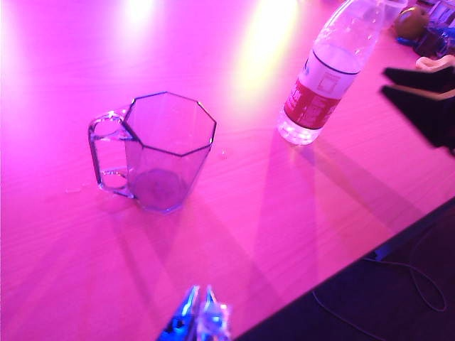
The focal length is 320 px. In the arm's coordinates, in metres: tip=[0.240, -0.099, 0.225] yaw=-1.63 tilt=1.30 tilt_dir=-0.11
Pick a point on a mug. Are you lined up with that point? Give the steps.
Mug: pixel (166, 128)
Where the gripper would land, going straight down: below the image
Offset right in the image ~ -0.038 m
Offset up in the image ~ 0.223 m
Image right, in the arm's axes = (cos(yaw), sin(yaw)) = (cos(-1.63), sin(-1.63)) = (-0.059, -0.998)
Image up, in the arm's axes = (-sin(yaw), cos(yaw)) = (0.998, -0.059)
Move = offset right * image right + offset up * image up = -0.038 * (-0.059, -0.998) + 0.223 * (0.998, -0.059) = (0.225, 0.025) m
New position = tip + move = (0.240, -0.099) + (0.225, 0.025) = (0.465, -0.074) m
Distance to move = sqrt(0.225**2 + 0.025**2) = 0.226 m
Lined up (within 0.02 m)? 0.226 >= 0.02, so no
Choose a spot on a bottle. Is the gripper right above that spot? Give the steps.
Bottle: pixel (343, 45)
Where the gripper would land, going straight down: below the image
Offset right in the image ~ 0.130 m
Offset up in the image ~ 0.302 m
Image right, in the arm's axes = (cos(yaw), sin(yaw)) = (cos(-1.63), sin(-1.63)) = (-0.059, -0.998)
Image up, in the arm's axes = (-sin(yaw), cos(yaw)) = (0.998, -0.059)
Move = offset right * image right + offset up * image up = 0.130 * (-0.059, -0.998) + 0.302 * (0.998, -0.059) = (0.294, -0.148) m
New position = tip + move = (0.240, -0.099) + (0.294, -0.148) = (0.534, -0.247) m
Distance to move = sqrt(0.294**2 + (-0.148)**2) = 0.329 m
Lined up (within 0.02 m)? 0.329 >= 0.02, so no
